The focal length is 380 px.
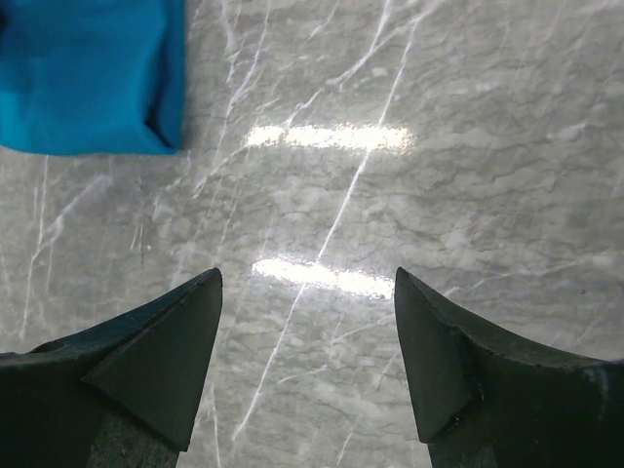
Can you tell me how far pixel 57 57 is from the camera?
304 mm

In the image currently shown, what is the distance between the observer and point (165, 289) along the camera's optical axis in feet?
1.055

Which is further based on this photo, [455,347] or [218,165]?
[218,165]

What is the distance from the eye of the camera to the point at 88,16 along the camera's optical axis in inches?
11.31

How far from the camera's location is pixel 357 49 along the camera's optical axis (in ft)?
0.745

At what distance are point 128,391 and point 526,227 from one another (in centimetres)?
19.8

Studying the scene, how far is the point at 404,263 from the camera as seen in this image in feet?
0.765

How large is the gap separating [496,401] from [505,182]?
16.8 centimetres

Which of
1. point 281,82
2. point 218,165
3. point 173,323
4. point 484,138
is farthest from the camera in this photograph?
point 218,165

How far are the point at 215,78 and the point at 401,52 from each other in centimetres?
13.2

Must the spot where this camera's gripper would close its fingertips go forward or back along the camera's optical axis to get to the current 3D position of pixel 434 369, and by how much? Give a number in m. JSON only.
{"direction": "back", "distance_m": 0.054}

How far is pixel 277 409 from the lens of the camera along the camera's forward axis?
289mm

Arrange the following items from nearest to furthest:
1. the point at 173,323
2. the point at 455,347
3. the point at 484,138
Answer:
1. the point at 455,347
2. the point at 173,323
3. the point at 484,138

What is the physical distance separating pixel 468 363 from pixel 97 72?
0.326m

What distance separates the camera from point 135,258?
0.332m

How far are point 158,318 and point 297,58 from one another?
0.659 feet

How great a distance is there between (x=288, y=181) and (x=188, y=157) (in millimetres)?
88

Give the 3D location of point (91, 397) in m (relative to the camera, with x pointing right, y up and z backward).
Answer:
(-0.040, -0.029, -0.066)

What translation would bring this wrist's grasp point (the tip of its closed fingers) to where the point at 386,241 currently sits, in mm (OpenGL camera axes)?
(46, 13, -87)

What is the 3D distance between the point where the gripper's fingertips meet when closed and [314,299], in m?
0.117

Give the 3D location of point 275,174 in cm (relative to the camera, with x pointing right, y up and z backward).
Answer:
(-3.0, 4.0, -26.2)

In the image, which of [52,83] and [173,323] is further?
[52,83]

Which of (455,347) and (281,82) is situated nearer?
(455,347)

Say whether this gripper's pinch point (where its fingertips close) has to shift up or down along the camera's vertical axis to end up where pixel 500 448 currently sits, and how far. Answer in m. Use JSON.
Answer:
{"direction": "down", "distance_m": 0.019}

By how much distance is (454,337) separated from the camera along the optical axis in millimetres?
82

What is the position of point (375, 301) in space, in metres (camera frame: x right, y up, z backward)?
(0.036, -0.044, -0.244)

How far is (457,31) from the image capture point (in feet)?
0.668
